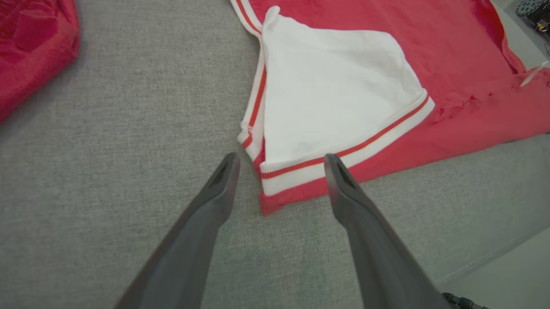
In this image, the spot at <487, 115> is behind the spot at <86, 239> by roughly 10.7 cm.
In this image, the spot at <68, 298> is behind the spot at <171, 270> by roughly 3.8 cm.
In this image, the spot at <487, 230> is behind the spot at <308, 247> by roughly 5.1 cm.
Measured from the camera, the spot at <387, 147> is 16.3 cm away.
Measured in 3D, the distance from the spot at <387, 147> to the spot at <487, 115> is 14.7 cm.
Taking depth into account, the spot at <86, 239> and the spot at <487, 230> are 30.1 cm apart.
